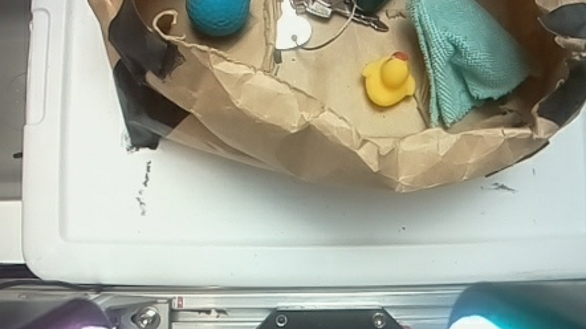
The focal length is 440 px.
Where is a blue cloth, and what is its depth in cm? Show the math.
Location: (464, 51)
Endpoints: (424, 57), (513, 38)
Size in pixels = √((513 - 424)² + (57 - 38)²) = 91 px
Real size ≈ 6.0 cm
Depth = focal length × real size / size in pixels = 440 × 6.0 / 91 = 29.0 cm
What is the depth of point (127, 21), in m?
0.192
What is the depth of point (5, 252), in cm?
29.1
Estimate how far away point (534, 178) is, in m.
0.294
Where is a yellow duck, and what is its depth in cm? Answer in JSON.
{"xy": [391, 81], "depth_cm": 28.2}
